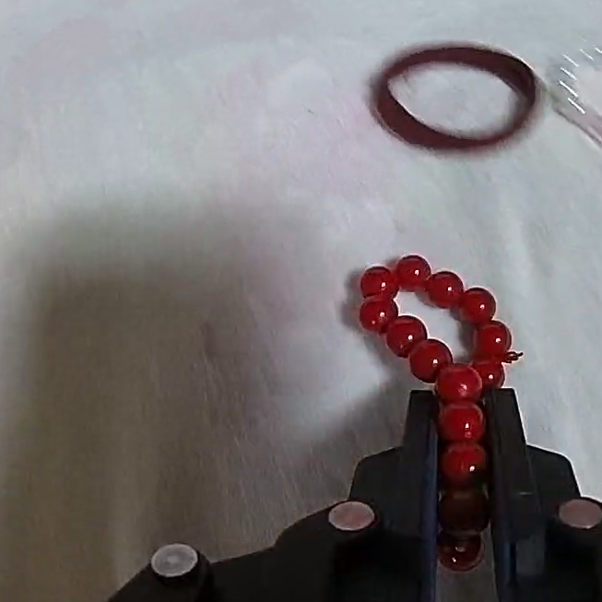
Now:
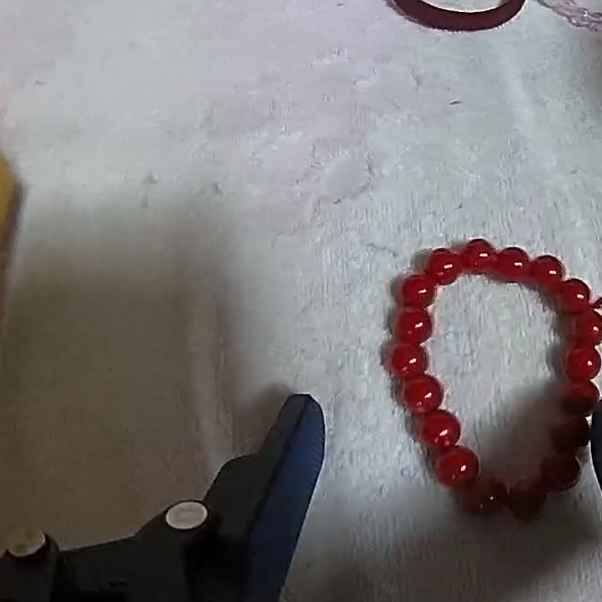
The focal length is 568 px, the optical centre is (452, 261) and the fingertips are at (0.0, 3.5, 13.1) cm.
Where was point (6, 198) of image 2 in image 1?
out of view
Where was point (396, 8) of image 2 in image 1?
[383, 123]
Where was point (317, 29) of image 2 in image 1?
[288, 148]
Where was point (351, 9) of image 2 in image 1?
[330, 122]
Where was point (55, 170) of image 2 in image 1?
out of view
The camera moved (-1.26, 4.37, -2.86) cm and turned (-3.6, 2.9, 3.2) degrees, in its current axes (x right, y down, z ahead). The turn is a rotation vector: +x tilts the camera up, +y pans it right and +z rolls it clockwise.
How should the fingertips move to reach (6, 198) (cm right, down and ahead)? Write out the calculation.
Same point in image 1: out of view, so can't triangulate
Estimated depth ≈ 13.5 cm
Right of the camera ≈ -13.8 cm
Down from the camera ≈ -1.9 cm
From the fingertips = (right, down, depth) − fingertips = (-13.8, -1.9, 13.5) − (0.0, 3.5, 13.1) = (-13.8, -5.4, 0.4) cm
Is that point where the fingertips would close? no
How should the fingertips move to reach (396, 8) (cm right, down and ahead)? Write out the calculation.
Same point in image 1: (383, 123)
Lens distortion: too large to triangulate
Estimated depth ≈ 20.4 cm
Right of the camera ≈ -2.2 cm
Down from the camera ≈ -9.8 cm
From the fingertips = (right, down, depth) − fingertips = (-2.2, -9.8, 20.4) − (0.0, 3.5, 13.1) = (-2.2, -13.3, 7.3) cm
Is that point where the fingertips would close? no
